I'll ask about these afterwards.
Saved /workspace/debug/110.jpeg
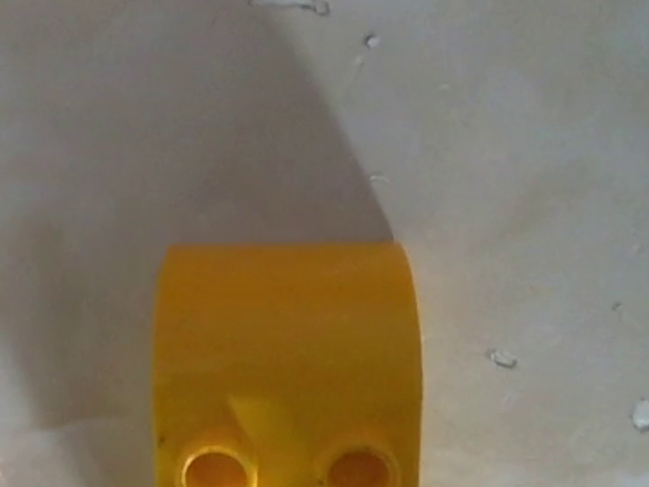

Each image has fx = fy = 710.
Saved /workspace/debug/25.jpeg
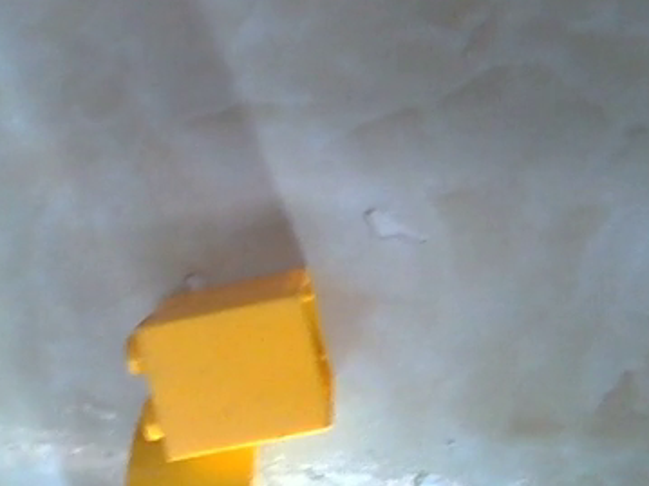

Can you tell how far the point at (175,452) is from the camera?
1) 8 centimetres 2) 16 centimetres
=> 2) 16 centimetres
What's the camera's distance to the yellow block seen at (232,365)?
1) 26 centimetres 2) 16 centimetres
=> 2) 16 centimetres
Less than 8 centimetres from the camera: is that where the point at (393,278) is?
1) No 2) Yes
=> 1) No
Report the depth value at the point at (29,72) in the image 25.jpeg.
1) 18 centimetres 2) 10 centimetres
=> 1) 18 centimetres
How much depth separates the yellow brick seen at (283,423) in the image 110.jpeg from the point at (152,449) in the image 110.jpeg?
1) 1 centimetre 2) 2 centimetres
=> 2) 2 centimetres
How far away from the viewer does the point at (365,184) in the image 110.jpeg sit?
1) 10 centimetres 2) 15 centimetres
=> 1) 10 centimetres
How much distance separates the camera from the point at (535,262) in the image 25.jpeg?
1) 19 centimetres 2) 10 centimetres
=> 1) 19 centimetres
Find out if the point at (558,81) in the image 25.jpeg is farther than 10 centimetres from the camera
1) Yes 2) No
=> 1) Yes
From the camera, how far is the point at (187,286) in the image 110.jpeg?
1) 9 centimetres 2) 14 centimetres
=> 1) 9 centimetres
